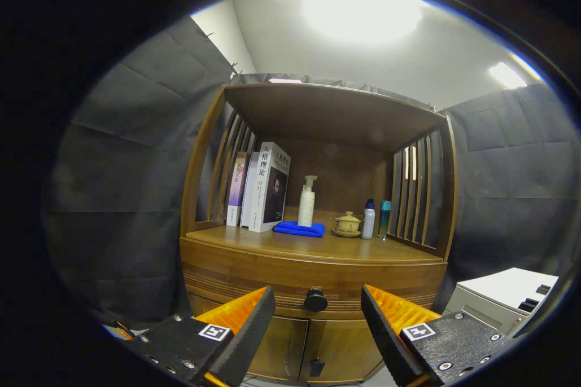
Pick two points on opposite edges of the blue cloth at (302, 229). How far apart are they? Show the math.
Real size ≈ 13.2 cm
Edge pixels: (274, 228), (324, 230)
Apparent size = √((324 − 274)² + (230 − 228)²) = 50 px
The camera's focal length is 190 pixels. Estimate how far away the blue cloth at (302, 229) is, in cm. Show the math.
Depth = focal length × real size / apparent size = 190 × 13.2 / 50 = 50.2 cm
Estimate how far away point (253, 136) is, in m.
0.58
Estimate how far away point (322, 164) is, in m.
0.64
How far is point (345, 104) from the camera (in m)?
0.36
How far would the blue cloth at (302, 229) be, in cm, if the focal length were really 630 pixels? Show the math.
Depth = focal length × real size / apparent size = 630 × 13.2 / 50 = 166.3 cm
